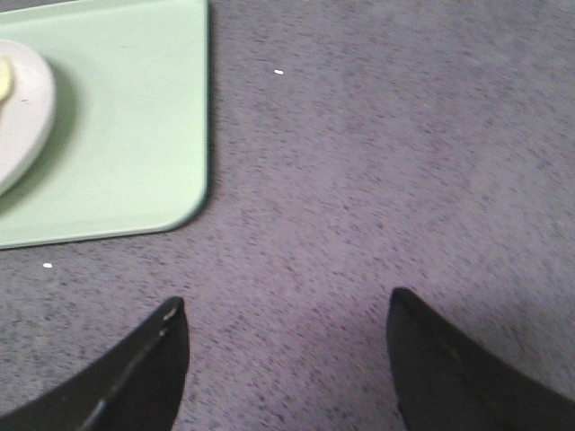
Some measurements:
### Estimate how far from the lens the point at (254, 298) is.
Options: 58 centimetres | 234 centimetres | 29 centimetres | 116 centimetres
29 centimetres

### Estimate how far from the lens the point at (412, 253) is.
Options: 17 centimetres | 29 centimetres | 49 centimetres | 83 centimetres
29 centimetres

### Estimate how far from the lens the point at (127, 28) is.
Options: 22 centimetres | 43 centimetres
43 centimetres

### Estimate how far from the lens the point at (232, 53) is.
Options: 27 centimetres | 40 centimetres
40 centimetres

